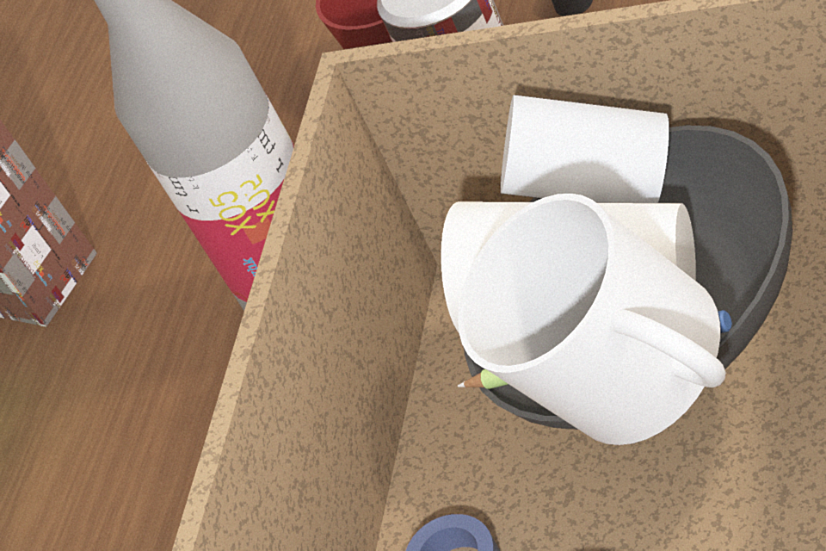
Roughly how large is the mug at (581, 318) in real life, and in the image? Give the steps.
True span ≈ 11.3 cm
Opposite edges: (486, 243), (690, 404)
Apparent span = sqrt((690 - 486)^2 + (404 - 243)^2) = 260 px
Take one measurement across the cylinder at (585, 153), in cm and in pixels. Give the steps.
True span ≈ 7.9 cm
Opposite edges: (505, 143), (665, 163)
Apparent span = sqrt((665 - 505)^2 + (163 - 143)^2) = 161 px
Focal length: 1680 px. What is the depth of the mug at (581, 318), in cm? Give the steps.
Depth = focal length * true span / apparent span = 1680 * 11.3 / 260 = 73.0 cm
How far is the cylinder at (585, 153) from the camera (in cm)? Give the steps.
Depth = focal length * true span / apparent span = 1680 * 7.9 / 161 = 82.4 cm
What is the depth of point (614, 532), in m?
0.846
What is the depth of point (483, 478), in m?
0.897
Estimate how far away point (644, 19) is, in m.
0.836
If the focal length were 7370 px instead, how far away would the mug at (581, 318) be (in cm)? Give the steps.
Depth = focal length * true span / apparent span = 7370 * 11.3 / 260 = 320.3 cm
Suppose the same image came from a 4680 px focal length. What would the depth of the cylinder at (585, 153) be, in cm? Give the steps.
Depth = focal length * true span / apparent span = 4680 * 7.9 / 161 = 229.6 cm
